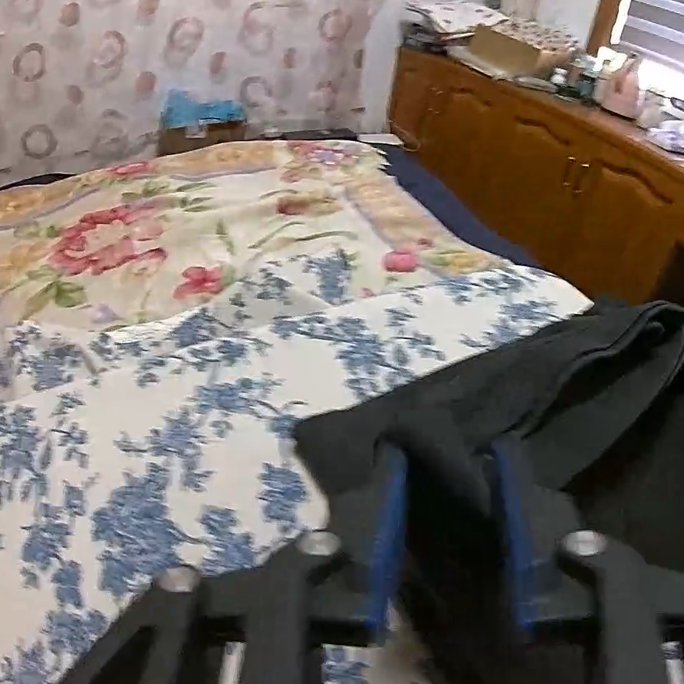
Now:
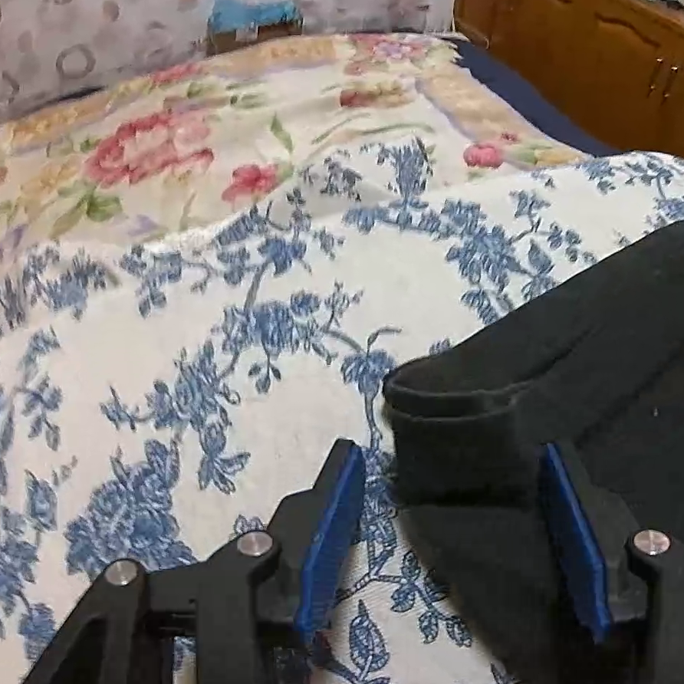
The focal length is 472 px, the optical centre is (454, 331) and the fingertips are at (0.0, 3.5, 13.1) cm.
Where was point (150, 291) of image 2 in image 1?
[146, 371]
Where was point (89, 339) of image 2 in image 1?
[105, 400]
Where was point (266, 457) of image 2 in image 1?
[223, 473]
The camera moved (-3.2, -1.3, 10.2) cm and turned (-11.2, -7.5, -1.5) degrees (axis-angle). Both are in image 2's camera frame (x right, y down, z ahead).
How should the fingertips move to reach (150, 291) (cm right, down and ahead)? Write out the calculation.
Match in image 1: (146, 371)
Lens distortion: too large to triangulate
Depth by eye ≈ 16.0 cm
Right of the camera ≈ -12.2 cm
Down from the camera ≈ -1.6 cm
From the fingertips = (right, down, depth) - fingertips = (-12.2, -1.6, 16.0) - (0.0, 3.5, 13.1) = (-12.2, -5.1, 2.9) cm
Between the fingers? no
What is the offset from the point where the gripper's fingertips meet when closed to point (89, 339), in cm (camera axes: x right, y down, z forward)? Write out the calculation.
Match in image 1: (105, 400)
Lens distortion: too large to triangulate
Depth by eye ≈ 14.2 cm
Right of the camera ≈ -14.1 cm
Down from the camera ≈ 0.3 cm
From the fingertips = (right, down, depth) - fingertips = (-14.1, 0.3, 14.2) - (0.0, 3.5, 13.1) = (-14.1, -3.2, 1.1) cm
Between the fingers? no
